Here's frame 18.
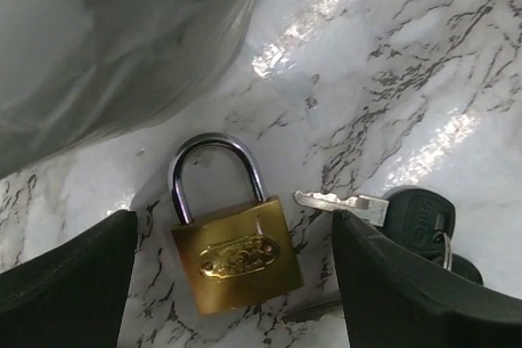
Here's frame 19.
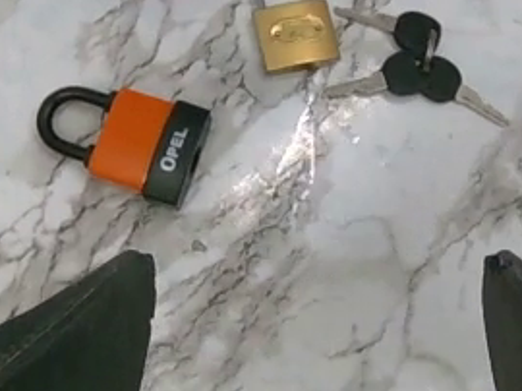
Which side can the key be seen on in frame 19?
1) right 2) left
1
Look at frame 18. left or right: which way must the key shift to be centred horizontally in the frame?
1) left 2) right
1
